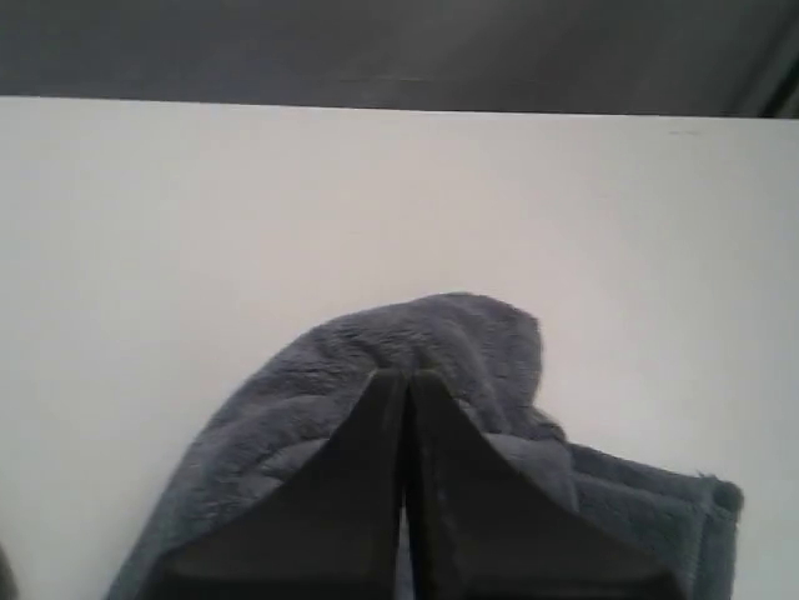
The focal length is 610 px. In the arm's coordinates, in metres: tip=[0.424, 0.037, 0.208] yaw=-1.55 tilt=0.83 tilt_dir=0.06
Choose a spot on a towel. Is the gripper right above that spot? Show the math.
Towel: at (437, 338)
Spot straight below the gripper: (410, 536)
Error right in the image ≈ 0.014 m
Error up in the image ≈ 0.079 m
Image right, in the arm's axes = (cos(yaw), sin(yaw)) = (cos(-1.55), sin(-1.55)) = (0.021, -1.000)
Image up, in the arm's axes = (-sin(yaw), cos(yaw)) = (1.000, 0.021)
Move = error right × image right + error up × image up = 0.014 × (0.021, -1.000) + 0.079 × (1.000, 0.021) = (0.079, -0.012) m
New position = tip + move = (0.424, 0.037) + (0.079, -0.012) = (0.503, 0.025) m
Length of the move = √(0.079² + (-0.012)²) = 0.080 m
Lined up (within 0.02 m)? 0.080 ≥ 0.02, so no
